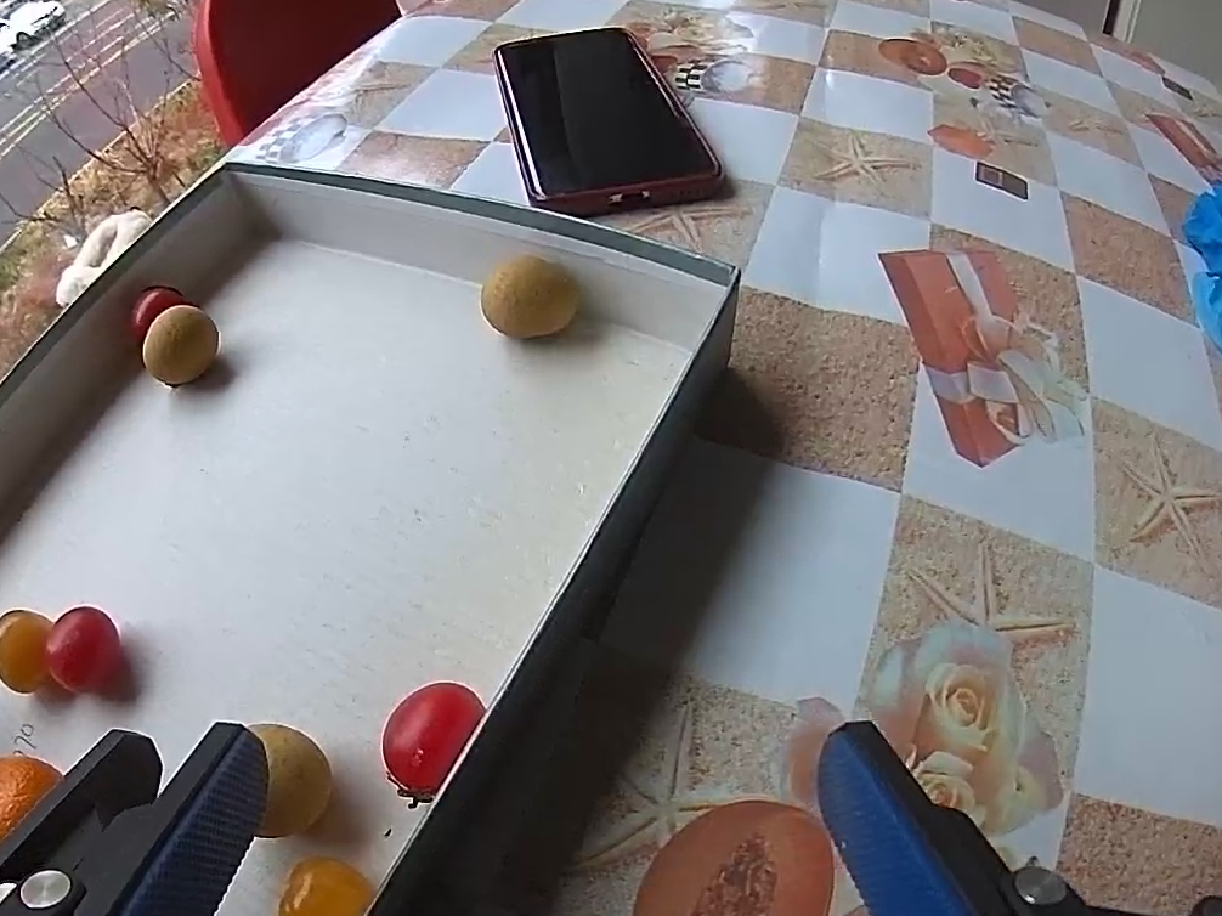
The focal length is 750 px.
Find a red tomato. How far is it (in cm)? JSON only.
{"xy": [434, 722], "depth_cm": 14.9}
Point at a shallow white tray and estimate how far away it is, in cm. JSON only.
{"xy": [392, 497], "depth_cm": 20.2}
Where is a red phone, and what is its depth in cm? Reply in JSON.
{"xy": [603, 135], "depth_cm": 27.6}
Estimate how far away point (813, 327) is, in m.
0.22
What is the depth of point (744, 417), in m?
0.21
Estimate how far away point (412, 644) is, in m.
0.18
